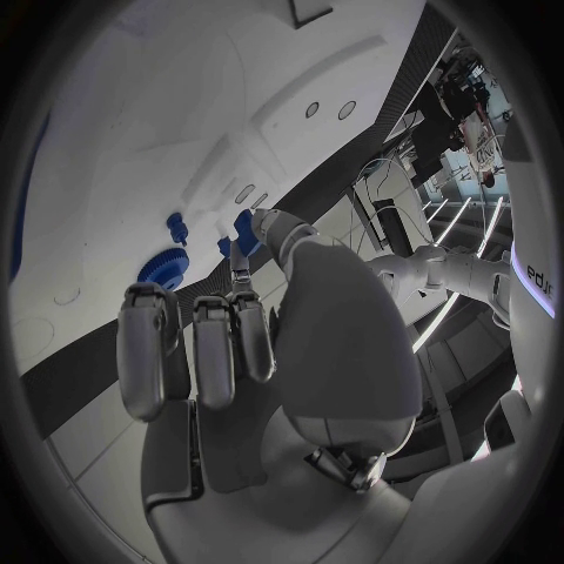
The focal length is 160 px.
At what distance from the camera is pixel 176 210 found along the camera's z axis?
0.109m

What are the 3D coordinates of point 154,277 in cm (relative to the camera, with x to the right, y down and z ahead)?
(-12.5, -0.3, 13.2)

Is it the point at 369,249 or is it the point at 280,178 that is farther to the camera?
the point at 369,249

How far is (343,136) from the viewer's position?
166mm

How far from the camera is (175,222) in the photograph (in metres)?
0.111

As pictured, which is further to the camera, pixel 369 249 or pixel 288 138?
pixel 369 249

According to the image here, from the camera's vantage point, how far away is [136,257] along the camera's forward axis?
108mm

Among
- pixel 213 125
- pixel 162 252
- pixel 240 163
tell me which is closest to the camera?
pixel 213 125

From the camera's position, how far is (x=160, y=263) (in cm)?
13.2

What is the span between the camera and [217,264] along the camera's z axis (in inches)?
13.37

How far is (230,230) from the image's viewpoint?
8.77 inches

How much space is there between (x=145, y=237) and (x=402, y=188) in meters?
1.563

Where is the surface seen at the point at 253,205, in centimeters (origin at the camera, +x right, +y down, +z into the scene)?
(-3.1, -7.8, 19.2)

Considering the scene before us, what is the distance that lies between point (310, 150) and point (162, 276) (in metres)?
0.198

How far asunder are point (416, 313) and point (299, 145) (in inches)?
70.07

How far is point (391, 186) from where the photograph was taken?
1.023 m

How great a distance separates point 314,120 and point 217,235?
6.44 inches

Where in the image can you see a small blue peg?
(244, 227)
